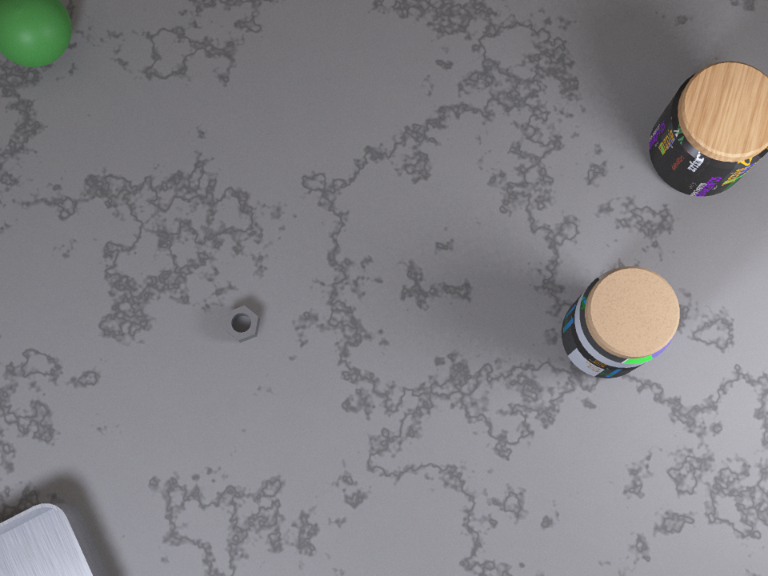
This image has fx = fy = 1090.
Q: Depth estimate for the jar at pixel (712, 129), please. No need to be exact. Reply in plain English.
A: Approximately 0.83 meters.
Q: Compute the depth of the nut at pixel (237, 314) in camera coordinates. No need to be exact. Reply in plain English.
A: I'd estimate 0.90 meters.
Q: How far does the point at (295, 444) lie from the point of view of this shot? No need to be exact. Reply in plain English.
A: The point at (295, 444) sits about 0.89 meters away.
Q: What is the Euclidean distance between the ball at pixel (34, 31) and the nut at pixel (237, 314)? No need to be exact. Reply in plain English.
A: That's roughly 0.29 meters.
